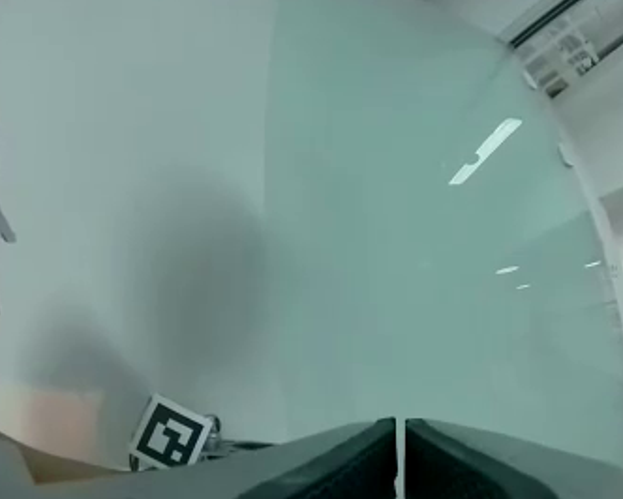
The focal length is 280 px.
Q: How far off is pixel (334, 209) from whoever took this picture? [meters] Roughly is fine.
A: 0.42 m
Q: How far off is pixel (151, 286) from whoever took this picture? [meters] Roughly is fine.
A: 0.34 m
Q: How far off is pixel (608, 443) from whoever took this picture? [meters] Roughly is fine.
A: 0.34 m
